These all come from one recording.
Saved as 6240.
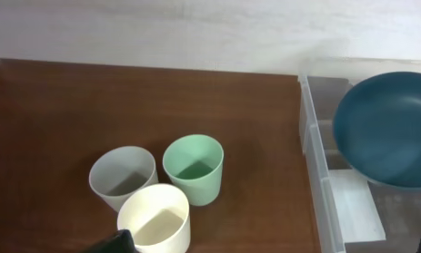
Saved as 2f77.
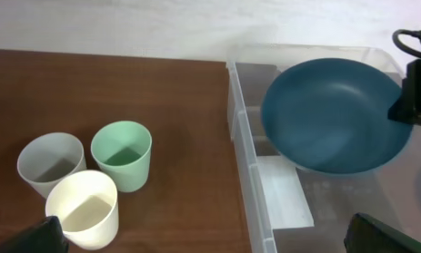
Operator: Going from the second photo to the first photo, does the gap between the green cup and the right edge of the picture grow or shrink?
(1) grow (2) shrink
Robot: 2
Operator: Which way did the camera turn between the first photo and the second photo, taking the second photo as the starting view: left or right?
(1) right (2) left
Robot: 2
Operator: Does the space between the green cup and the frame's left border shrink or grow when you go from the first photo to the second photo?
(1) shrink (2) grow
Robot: 1
